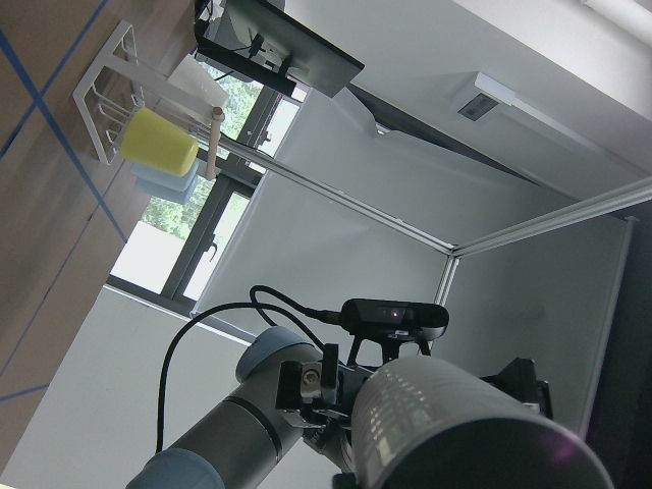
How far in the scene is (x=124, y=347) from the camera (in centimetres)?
230.5

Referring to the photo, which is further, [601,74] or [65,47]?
[601,74]

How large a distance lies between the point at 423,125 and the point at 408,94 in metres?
0.301

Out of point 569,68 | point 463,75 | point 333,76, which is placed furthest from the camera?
point 463,75

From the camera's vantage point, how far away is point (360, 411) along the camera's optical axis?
19.5 cm

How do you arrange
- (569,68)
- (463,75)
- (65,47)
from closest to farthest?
(65,47) < (569,68) < (463,75)

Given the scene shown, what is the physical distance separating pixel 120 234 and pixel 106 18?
0.673 metres

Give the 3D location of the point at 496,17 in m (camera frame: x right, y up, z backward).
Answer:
(0.794, 1.073, -2.208)

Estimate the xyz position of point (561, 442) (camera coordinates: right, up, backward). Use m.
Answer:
(0.081, -0.067, -0.163)

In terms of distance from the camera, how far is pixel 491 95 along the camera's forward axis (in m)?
2.510

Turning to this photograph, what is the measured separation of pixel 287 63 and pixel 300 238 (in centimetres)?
157.6

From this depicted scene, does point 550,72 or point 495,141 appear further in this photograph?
point 495,141

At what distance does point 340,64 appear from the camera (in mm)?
1013

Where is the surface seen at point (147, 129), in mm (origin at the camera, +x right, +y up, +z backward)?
(-235, 154, -621)

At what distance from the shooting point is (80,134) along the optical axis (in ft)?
2.230

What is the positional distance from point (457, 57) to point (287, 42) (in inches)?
66.90

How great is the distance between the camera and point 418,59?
2.599m

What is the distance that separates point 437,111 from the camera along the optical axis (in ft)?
9.690

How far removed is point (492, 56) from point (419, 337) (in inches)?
93.21

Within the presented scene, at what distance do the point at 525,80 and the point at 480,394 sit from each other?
2629mm

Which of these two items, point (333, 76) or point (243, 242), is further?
point (243, 242)

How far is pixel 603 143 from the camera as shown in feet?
8.628

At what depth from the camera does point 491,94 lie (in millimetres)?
2508
